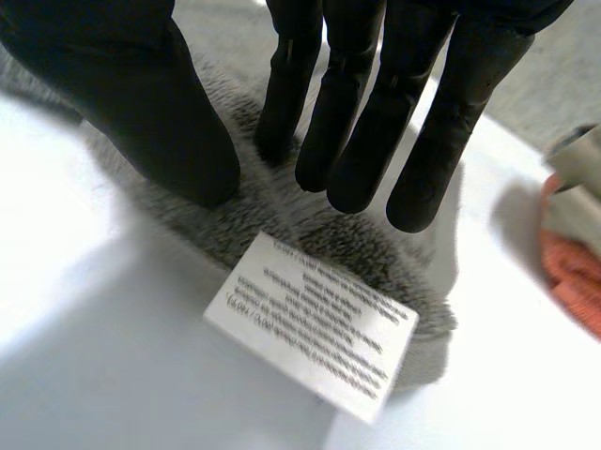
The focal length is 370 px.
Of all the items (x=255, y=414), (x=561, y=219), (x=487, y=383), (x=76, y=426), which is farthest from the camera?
(x=561, y=219)

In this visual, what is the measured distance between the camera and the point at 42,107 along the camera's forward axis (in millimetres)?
164

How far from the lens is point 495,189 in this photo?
1.160ft

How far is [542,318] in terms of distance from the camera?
233mm

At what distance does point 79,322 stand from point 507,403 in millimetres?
182

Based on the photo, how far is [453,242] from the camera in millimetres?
248

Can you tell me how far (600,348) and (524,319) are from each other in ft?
0.218

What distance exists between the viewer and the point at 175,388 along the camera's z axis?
11.1 centimetres

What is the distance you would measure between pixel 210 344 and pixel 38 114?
0.417 feet

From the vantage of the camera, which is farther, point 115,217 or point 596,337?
point 596,337

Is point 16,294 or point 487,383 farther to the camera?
point 487,383

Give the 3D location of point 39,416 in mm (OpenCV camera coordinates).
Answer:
(-65, 49, 93)

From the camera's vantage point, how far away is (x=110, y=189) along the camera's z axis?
0.492ft

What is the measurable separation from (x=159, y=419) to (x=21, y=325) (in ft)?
0.156

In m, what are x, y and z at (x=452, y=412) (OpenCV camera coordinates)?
(0.064, 0.079, 0.152)

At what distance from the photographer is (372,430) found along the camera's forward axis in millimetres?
131

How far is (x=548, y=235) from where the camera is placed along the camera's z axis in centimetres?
25.6

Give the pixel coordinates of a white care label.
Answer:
(315, 323)
